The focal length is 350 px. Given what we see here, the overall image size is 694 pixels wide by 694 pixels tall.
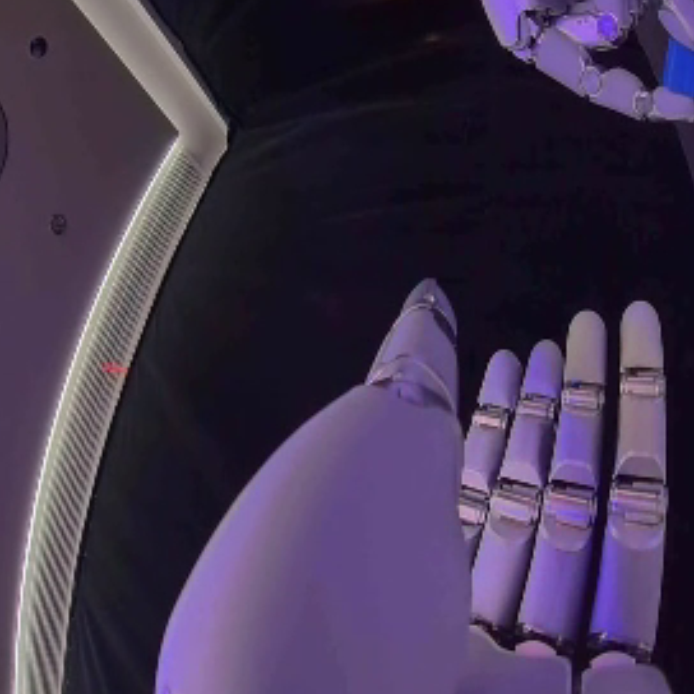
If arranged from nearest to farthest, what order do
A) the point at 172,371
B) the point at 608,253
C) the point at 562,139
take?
1. the point at 608,253
2. the point at 562,139
3. the point at 172,371

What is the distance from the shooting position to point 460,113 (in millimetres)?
929

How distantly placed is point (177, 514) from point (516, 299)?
873mm

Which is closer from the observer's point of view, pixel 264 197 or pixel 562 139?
pixel 562 139

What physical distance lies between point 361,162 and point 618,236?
0.724 m

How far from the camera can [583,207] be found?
624mm

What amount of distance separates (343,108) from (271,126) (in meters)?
0.388

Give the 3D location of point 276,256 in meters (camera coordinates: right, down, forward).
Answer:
(-0.204, -0.213, 1.005)

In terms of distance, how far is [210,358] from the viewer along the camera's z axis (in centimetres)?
95.5

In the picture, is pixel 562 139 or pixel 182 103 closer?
pixel 562 139

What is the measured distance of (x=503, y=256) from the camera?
0.662m

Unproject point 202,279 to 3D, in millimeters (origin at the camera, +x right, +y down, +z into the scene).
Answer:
(-496, -196, 1158)

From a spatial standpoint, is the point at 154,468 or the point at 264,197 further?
the point at 264,197

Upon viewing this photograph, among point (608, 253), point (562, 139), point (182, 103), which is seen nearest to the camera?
point (608, 253)

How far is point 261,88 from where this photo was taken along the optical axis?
1.495m

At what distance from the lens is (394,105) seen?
3.580 feet

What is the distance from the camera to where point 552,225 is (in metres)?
0.641

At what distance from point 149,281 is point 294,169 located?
0.651 m

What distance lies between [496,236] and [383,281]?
0.258 m

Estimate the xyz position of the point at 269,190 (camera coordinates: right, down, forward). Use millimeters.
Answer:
(-279, -449, 1201)

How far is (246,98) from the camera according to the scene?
1.549 metres

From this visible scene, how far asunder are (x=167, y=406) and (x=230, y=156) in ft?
3.288

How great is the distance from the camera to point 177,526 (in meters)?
0.767
